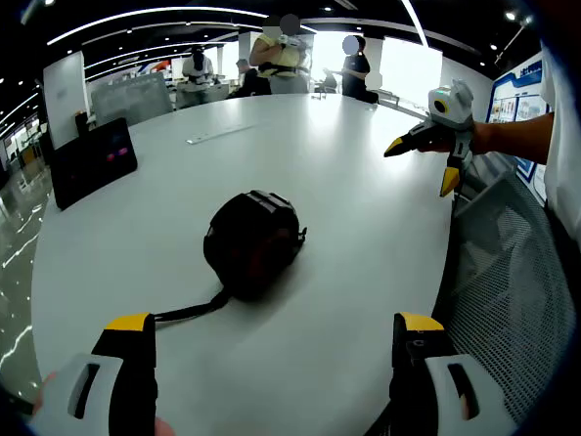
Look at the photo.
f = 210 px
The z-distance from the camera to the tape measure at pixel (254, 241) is 5.7 inches.
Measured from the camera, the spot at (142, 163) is 15.5 inches away.
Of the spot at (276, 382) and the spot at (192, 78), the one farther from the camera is the spot at (192, 78).
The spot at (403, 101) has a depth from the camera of 151.4 inches.
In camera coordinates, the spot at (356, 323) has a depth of 6.7 inches.
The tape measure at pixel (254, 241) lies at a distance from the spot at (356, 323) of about 4.9 inches.
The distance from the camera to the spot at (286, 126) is 24.6 inches.
